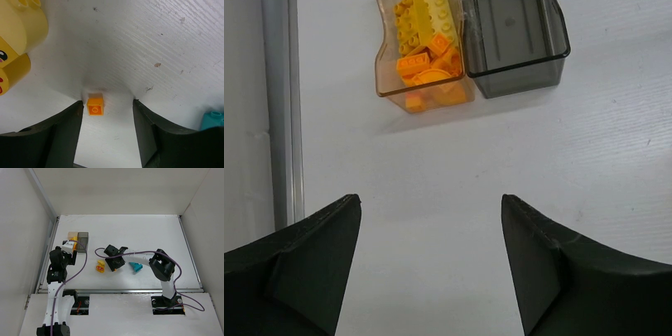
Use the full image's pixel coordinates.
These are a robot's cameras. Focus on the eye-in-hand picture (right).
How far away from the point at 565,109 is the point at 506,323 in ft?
0.65

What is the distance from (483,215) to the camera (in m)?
0.30

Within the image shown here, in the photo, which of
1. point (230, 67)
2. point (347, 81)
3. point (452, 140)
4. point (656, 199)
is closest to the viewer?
point (656, 199)

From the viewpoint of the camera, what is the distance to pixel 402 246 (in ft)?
1.05

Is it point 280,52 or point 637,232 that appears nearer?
point 637,232

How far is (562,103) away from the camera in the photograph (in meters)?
0.30

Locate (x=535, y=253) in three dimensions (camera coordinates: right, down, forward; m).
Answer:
(0.026, 0.026, 0.098)

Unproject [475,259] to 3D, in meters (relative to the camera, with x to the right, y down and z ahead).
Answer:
(0.025, 0.085, 0.301)

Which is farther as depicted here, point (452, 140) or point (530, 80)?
point (452, 140)

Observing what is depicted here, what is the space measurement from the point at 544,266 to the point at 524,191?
0.699ft

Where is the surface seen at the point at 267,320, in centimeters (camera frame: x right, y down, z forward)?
(-4.1, 3.4, 7.2)

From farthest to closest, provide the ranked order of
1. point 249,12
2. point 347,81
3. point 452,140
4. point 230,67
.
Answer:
point 249,12 > point 230,67 > point 347,81 > point 452,140

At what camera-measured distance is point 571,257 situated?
0.252ft

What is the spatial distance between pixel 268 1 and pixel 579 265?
640 mm

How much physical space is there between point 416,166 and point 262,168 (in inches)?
9.56

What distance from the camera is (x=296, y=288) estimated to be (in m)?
0.09

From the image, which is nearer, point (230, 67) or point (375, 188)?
point (375, 188)

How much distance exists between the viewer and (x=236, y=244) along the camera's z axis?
369mm

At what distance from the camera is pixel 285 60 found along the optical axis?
0.47 metres

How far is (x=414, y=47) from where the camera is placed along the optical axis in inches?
12.78

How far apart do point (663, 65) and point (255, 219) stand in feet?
1.55

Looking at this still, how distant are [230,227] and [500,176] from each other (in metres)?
0.31

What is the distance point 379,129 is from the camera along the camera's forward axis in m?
0.35
